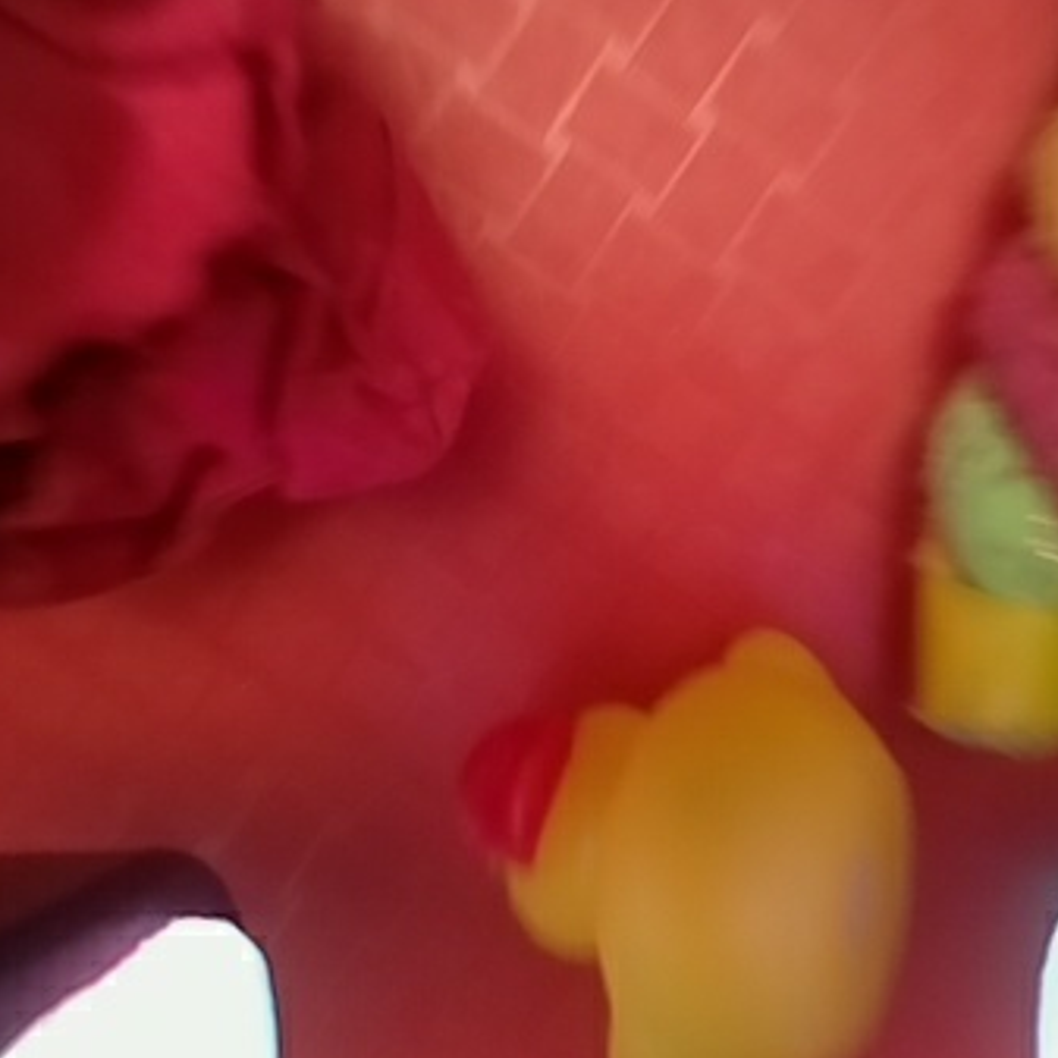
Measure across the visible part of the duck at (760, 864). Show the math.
Actual span ~ 2.7 cm
Edges: (561, 956), (906, 798)
Span in the image = sqrt((906 - 561)**2 + (956 - 798)**2) = 379 px
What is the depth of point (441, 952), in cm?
9.3
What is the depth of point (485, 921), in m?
0.092
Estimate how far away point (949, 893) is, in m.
0.094
